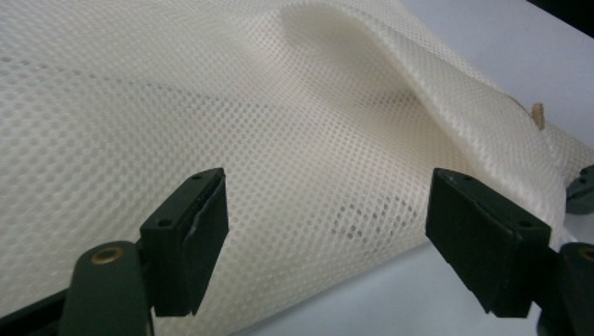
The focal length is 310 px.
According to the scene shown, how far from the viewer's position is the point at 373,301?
0.154 m

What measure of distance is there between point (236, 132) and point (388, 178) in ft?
0.309

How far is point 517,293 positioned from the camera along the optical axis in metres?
0.068

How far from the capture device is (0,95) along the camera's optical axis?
0.359 ft

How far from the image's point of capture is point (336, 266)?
15.3 cm

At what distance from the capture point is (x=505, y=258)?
67 mm

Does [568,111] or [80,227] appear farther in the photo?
[568,111]

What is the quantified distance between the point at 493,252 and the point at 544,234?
0.011m

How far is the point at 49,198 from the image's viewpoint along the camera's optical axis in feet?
0.386

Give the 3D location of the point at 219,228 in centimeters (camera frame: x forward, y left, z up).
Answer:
(8.9, 2.3, -1.8)

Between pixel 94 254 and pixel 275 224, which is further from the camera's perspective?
pixel 275 224

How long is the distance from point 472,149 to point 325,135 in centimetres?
8.4

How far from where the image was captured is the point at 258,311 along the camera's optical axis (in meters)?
0.130

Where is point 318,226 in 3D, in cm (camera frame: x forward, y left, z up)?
(15.7, -1.1, -3.0)

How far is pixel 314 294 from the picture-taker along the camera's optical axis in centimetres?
15.1

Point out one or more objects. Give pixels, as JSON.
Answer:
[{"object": "mesh", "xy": [294, 126]}]

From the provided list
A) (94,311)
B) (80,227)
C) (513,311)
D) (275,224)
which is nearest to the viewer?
(94,311)

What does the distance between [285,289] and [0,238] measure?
0.358 ft
